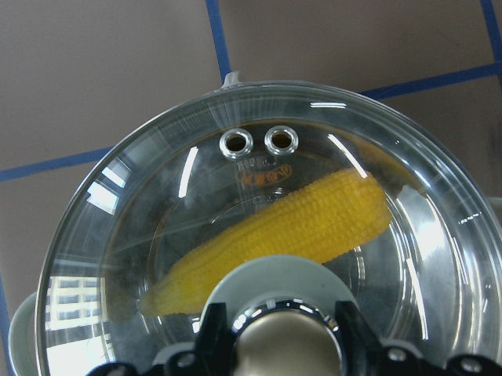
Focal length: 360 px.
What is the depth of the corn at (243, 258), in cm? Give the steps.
Actual span ≈ 17.0 cm
Endpoints: (140, 309), (383, 191)
Span in pixels = sqrt((383 - 140)^2 + (309 - 191)^2) = 270 px
Distance = focal length * actual span / span in pixels = 360 * 17.0 / 270 = 22.7 cm
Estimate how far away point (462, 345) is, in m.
0.20
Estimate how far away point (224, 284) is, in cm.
15.1
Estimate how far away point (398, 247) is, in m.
0.23
